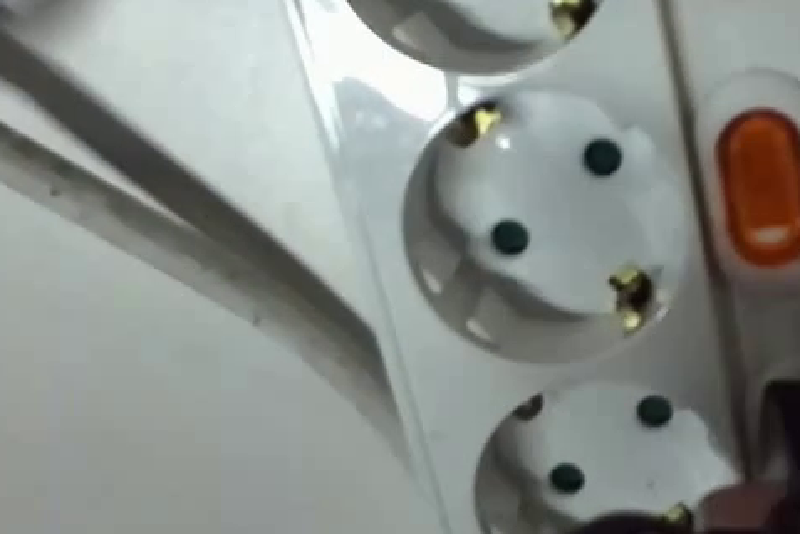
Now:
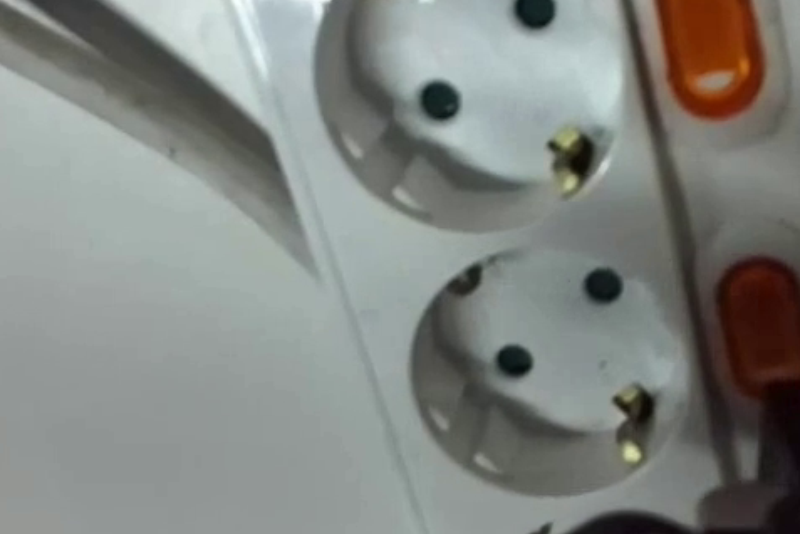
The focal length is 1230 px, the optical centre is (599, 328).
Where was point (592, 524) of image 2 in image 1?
on the gripper
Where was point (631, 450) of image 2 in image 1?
out of view
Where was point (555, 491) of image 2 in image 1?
out of view
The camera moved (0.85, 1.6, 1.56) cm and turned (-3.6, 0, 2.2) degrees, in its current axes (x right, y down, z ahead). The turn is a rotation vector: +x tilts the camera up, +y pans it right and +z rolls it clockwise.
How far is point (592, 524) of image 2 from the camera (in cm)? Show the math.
Same point in image 1: it moves with the camera, so can't triangulate
Depth ≈ 12.4 cm
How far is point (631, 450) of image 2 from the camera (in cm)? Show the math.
Same point in image 1: out of view, so can't triangulate
Depth ≈ 18.2 cm
